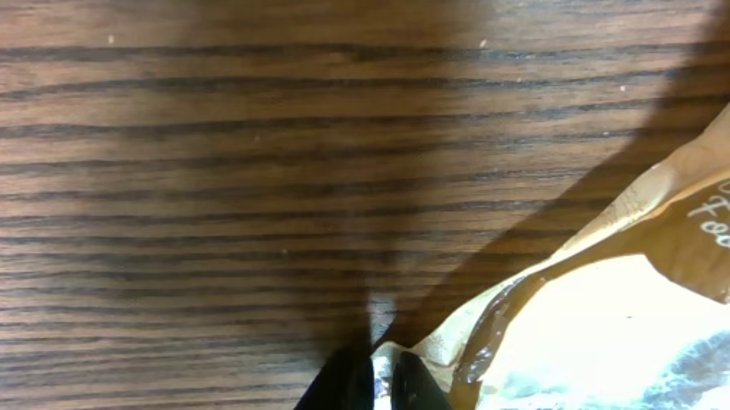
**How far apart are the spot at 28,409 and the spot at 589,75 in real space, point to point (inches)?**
Looks like 5.2 inches.

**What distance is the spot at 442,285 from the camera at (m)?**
Estimated at 0.088 meters.

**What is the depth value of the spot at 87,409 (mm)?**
I'd say 103 millimeters.

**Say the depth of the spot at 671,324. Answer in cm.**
I'd say 8.5 centimeters.

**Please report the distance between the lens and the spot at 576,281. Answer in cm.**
I'd estimate 8.3 centimeters.

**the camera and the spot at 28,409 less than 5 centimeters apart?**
No

